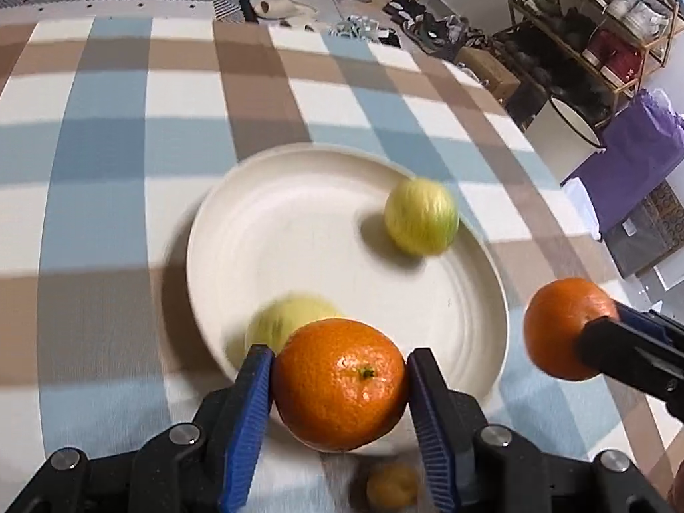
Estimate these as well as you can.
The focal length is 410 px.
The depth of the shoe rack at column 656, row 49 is 1.025 meters.
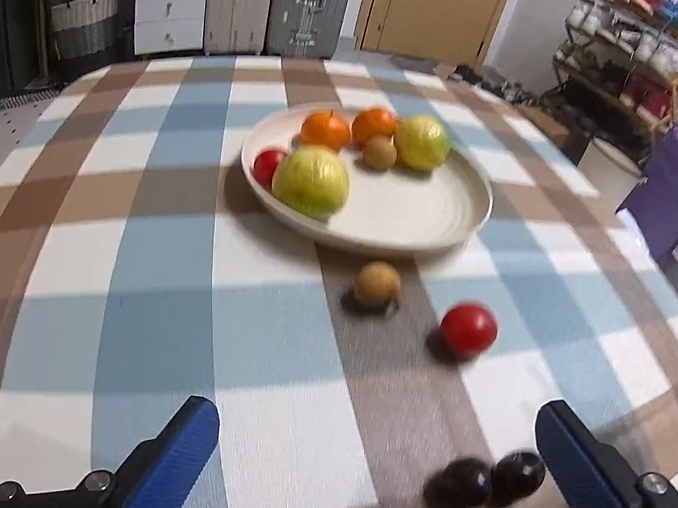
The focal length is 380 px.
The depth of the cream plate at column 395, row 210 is 0.284 meters.
